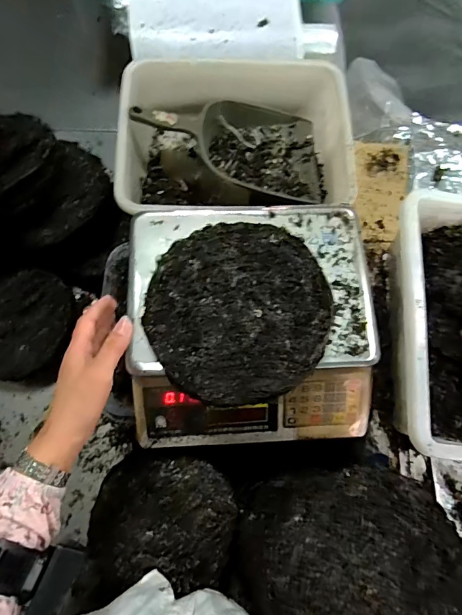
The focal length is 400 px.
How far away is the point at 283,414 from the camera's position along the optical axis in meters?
0.555

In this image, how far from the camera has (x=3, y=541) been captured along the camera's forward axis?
1.115 ft

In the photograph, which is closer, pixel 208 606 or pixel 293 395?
pixel 208 606

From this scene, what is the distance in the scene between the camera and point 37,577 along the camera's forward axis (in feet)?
1.157

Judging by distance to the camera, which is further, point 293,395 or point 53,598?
point 293,395

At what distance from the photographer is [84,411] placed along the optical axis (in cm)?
38.4

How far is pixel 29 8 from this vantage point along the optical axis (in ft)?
3.744

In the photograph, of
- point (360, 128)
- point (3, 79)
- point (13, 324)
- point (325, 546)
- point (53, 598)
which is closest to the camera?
point (53, 598)

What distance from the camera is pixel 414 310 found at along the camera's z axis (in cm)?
51.5

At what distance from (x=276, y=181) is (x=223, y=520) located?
57.9cm

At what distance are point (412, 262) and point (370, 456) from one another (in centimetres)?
32.7

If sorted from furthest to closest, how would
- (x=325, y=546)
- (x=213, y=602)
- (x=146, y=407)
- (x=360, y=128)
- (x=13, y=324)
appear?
(x=360, y=128) → (x=13, y=324) → (x=146, y=407) → (x=213, y=602) → (x=325, y=546)

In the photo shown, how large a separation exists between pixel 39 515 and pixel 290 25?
2.965 ft

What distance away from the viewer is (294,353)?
0.437 m

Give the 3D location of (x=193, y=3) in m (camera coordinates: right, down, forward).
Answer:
(-0.074, -0.597, 0.782)

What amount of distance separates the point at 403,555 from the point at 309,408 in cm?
19.7

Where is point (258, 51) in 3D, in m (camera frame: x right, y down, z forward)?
(0.053, -0.503, 0.782)

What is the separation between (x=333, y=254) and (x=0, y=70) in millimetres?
1212

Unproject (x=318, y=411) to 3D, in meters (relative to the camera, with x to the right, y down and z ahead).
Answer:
(0.122, 0.145, 0.555)

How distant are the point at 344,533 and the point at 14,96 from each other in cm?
141.4

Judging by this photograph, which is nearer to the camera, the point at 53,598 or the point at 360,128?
the point at 53,598

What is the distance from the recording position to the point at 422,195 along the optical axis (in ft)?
1.871

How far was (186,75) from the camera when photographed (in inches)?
28.91
